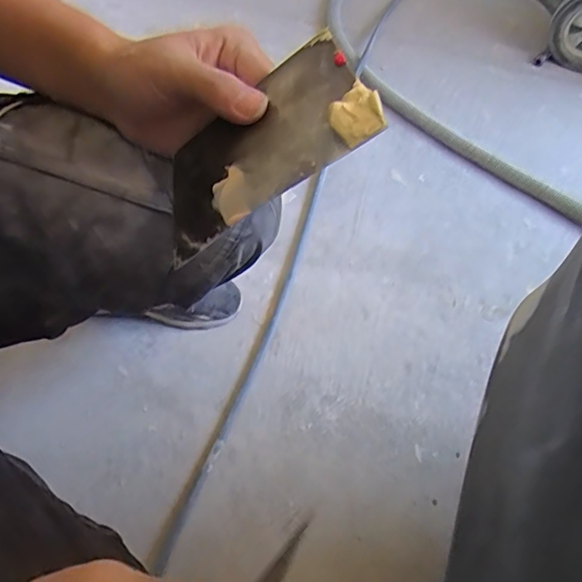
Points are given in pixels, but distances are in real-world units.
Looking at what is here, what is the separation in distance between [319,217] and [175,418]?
1.400 feet

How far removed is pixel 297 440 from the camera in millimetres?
710

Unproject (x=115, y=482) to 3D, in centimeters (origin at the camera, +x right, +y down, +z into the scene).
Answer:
(-22.2, 24.3, 64.9)

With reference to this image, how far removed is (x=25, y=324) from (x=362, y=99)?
0.325 metres

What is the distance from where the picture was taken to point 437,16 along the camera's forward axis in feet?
4.600

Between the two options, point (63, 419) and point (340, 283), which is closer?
point (63, 419)

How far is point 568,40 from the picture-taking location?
1.256 m

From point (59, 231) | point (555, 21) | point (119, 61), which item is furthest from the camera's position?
point (555, 21)

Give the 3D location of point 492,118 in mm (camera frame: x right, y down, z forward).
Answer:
(461, -395, 1172)

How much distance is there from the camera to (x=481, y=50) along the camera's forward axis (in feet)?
4.177

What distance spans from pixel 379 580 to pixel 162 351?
42.0cm

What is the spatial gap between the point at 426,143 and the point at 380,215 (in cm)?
24.4

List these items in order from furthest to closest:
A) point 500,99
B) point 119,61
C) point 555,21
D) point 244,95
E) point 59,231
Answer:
point 555,21
point 500,99
point 59,231
point 119,61
point 244,95

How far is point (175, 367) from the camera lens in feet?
2.460

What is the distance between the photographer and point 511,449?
0.262 meters

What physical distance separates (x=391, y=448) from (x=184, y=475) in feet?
0.927

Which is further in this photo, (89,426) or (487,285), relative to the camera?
(487,285)

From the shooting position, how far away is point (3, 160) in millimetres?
350

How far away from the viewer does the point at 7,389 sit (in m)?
0.687

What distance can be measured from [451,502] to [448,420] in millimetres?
110

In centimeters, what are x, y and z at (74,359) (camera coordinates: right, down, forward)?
(-31.0, 9.8, 73.4)

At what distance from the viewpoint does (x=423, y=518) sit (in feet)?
2.191

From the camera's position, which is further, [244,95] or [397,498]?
[397,498]
